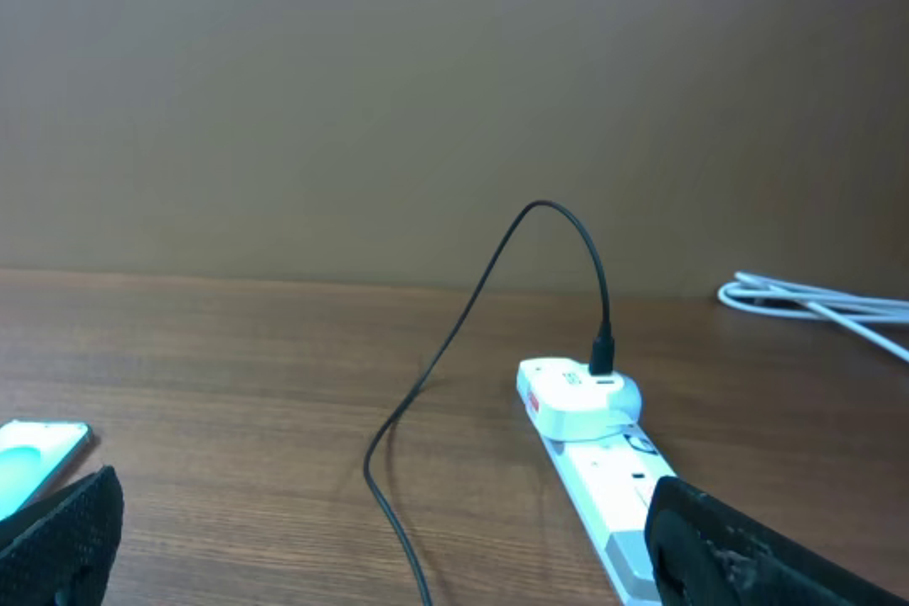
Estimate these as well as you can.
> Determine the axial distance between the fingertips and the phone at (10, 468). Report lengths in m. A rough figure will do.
0.21
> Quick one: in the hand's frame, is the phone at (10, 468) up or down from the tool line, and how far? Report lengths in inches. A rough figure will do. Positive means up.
-7
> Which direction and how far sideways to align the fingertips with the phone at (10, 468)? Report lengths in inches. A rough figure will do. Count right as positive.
-10
